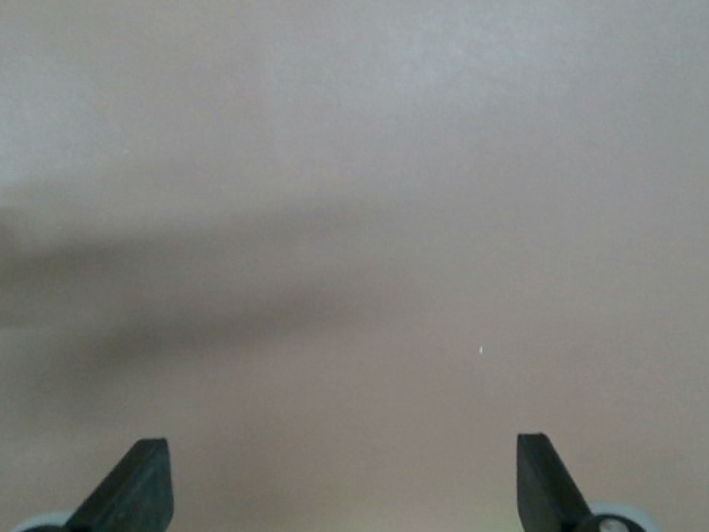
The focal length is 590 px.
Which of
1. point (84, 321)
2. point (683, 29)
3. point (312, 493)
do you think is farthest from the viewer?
point (312, 493)

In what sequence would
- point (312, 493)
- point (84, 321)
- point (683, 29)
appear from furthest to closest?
point (312, 493) > point (84, 321) > point (683, 29)

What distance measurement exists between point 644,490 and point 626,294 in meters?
0.25

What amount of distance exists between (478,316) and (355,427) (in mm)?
192

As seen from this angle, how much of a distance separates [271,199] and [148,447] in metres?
0.49

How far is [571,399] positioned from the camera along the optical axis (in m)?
0.67

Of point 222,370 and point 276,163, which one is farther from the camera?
point 222,370

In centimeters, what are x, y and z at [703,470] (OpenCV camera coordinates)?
(41.6, 24.4, 69.0)

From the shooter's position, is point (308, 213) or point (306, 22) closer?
point (306, 22)

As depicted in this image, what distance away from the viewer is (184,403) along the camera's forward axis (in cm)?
68.9

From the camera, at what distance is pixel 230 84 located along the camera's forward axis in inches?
23.62

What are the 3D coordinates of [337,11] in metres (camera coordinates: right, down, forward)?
(-0.018, -0.256, 0.578)

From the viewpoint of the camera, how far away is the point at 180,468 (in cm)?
71.0

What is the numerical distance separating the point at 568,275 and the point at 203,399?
0.43m

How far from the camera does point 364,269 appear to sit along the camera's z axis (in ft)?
2.11

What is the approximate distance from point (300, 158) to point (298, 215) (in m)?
0.06

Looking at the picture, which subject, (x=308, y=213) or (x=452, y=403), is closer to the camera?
(x=308, y=213)

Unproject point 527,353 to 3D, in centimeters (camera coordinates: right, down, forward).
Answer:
(19.5, 9.8, 66.1)

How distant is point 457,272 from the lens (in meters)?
0.64

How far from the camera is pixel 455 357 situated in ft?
2.18

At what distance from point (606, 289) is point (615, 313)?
0.102 ft

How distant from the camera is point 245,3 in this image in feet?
1.90

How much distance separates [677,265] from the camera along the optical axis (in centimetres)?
63.0
